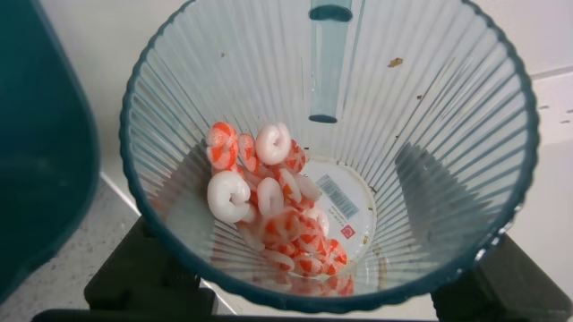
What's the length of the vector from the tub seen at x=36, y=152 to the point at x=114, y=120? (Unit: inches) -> 4.2 inches
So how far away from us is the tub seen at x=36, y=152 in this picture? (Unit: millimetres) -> 152 millimetres
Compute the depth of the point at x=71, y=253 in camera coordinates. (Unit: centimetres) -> 23.0 centimetres
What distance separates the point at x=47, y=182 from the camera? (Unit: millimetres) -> 147 millimetres
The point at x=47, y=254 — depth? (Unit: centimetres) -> 12.6 centimetres
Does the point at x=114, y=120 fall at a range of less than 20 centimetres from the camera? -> no
